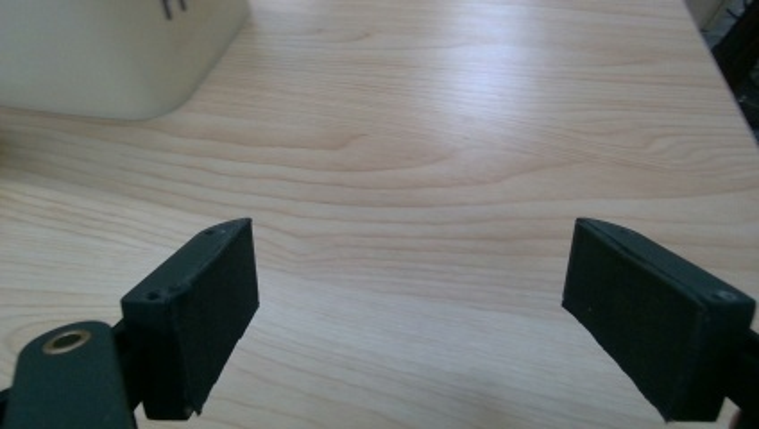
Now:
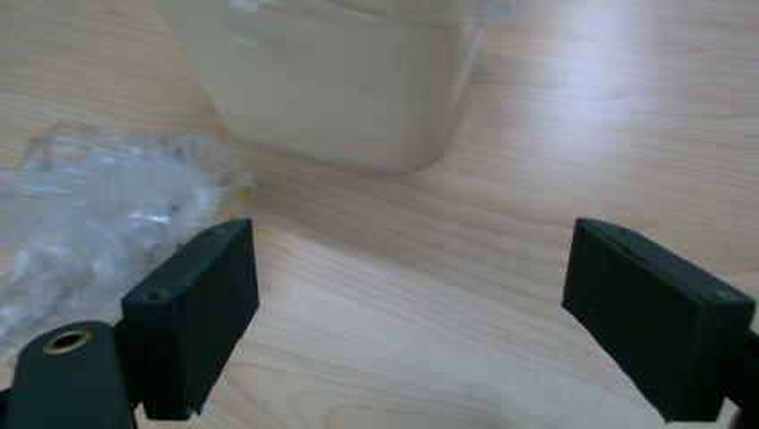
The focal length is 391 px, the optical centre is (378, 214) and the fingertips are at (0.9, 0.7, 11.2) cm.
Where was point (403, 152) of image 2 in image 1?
[135, 97]
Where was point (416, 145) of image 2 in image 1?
[144, 88]
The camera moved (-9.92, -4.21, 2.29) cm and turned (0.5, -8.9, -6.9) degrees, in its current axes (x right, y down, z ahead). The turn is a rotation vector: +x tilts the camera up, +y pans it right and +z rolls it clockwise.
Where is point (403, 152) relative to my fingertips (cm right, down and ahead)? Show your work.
In image 1: (135, 97)
Lens distortion: small
With the camera's turn undone = (135, 97) rotated by (-0.5, 8.9, 6.9) degrees = (227, 87)
Parallax in x = 227 - 403 = -176 px
Pixels from centre = 227 - 378 = -151 px
Depth = (focal length * move right - pixels from centre * move ahead) / parallax = (391 * (-9.92) - (-151) * 2.29) / (-176) = (-3878.72 - (-345.79)) / (-176) = -3532.93 / (-176) = 20.1 cm
Right of the camera = (x - centre x) * depth / focal length = (403 - 378) * 20.1 / 391 = 1.3 cm
Down from the camera = (y - centre y) * depth / focal length = (152 - 214) * 20.1 / 391 = -3.2 cm
Offset = (right, down, depth) - fingertips = (1.3, -3.2, 20.1) - (0.9, 0.7, 11.2) = (0.4, -3.9, 8.9) cm
Would closing now pinch that exact spot? no
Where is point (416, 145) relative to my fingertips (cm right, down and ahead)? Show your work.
In image 1: (144, 88)
Lens distortion: small
With the camera's turn undone = (144, 88) rotated by (-0.5, 8.9, 6.9) degrees = (235, 79)
Parallax in x = 235 - 416 = -181 px
Pixels from centre = 235 - 378 = -143 px
Depth = (focal length * move right - pixels from centre * move ahead) / parallax = (391 * (-9.92) - (-143) * 2.29) / (-181) = (-3878.72 - (-327.47)) / (-181) = -3551.25 / (-181) = 19.6 cm
Right of the camera = (x - centre x) * depth / focal length = (416 - 378) * 19.6 / 391 = 1.9 cm
Down from the camera = (y - centre y) * depth / focal length = (145 - 214) * 19.6 / 391 = -3.5 cm
Offset = (right, down, depth) - fingertips = (1.9, -3.5, 19.6) - (0.9, 0.7, 11.2) = (1.0, -4.2, 8.4) cm
Would closing now pinch that exact spot? no
